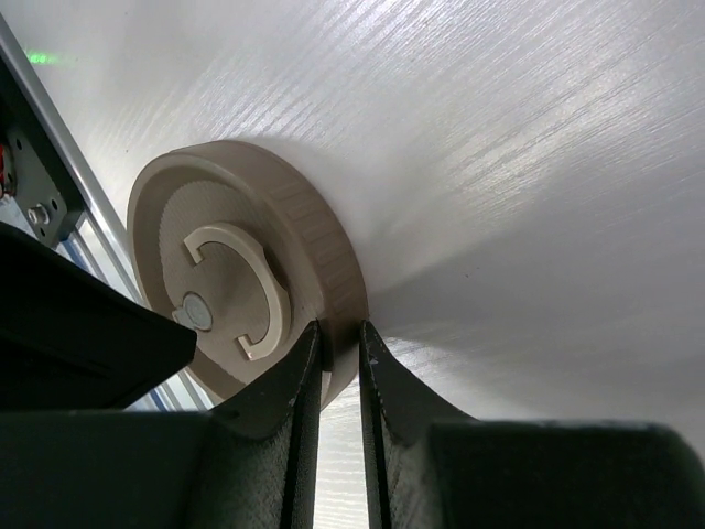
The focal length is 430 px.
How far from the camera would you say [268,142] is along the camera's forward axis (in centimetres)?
14.7

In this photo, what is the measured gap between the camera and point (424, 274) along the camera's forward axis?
130 millimetres

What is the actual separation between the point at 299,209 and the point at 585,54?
3.31 inches

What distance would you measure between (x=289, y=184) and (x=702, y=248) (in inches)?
4.23

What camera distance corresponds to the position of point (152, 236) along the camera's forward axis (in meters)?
0.185

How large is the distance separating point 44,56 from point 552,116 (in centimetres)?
24.5

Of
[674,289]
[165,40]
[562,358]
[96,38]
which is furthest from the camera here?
[96,38]

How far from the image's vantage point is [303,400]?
0.265 feet

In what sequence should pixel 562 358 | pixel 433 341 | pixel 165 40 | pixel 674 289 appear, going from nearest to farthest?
pixel 674 289 → pixel 562 358 → pixel 433 341 → pixel 165 40

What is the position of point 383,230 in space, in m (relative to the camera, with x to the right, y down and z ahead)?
(0.010, -0.011, 0.132)

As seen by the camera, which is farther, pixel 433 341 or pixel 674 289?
pixel 433 341

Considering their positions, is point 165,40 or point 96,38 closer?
point 165,40

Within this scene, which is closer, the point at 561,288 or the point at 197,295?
the point at 561,288

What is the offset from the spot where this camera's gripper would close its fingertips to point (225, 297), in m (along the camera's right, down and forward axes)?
(-0.045, -0.009, 0.018)

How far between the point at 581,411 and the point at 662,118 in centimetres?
7.5

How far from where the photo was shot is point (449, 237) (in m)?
0.120

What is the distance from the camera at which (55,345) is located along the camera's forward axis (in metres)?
0.119

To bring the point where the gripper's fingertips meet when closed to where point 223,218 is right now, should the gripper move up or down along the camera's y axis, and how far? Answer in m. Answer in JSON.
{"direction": "up", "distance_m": 0.038}

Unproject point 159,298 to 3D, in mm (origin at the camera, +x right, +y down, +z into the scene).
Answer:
(-89, 14, 198)

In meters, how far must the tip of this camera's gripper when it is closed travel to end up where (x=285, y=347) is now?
0.027

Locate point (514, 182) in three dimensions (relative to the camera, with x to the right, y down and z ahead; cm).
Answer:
(3.9, -2.1, 10.4)

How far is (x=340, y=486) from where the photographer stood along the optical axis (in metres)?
0.200

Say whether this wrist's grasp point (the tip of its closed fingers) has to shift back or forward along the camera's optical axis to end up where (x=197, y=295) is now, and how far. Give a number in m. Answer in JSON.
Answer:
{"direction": "forward", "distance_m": 0.028}

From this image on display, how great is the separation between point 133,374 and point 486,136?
126 mm

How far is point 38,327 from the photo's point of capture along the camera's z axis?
117mm

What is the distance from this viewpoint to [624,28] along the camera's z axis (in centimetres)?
8.2
